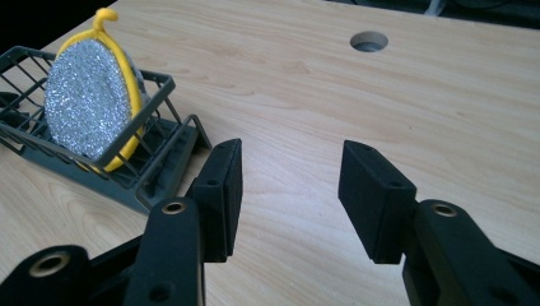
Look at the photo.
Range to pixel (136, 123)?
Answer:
20.2 cm.
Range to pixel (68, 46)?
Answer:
23.2 cm.
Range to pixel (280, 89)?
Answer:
34.7 cm.
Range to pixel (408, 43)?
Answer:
36.3 cm.
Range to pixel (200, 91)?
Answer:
37.1 cm.
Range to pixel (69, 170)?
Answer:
30.1 cm.
